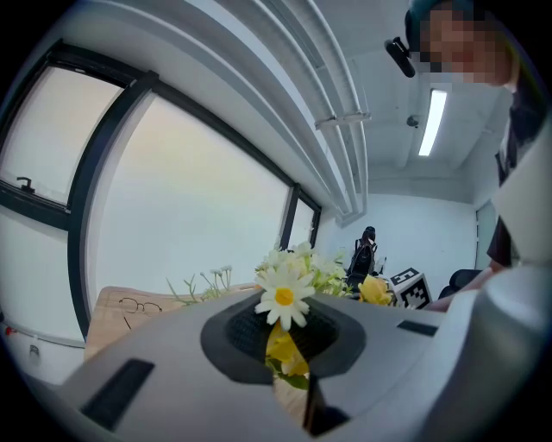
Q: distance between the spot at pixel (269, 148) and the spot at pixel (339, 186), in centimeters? 128.3 cm
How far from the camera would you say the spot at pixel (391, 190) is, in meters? 2.345 m
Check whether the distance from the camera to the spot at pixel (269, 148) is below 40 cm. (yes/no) no
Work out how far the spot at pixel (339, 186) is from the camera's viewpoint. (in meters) 1.806 m
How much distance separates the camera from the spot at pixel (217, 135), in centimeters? 81.4 cm
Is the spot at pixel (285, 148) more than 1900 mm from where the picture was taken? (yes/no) no
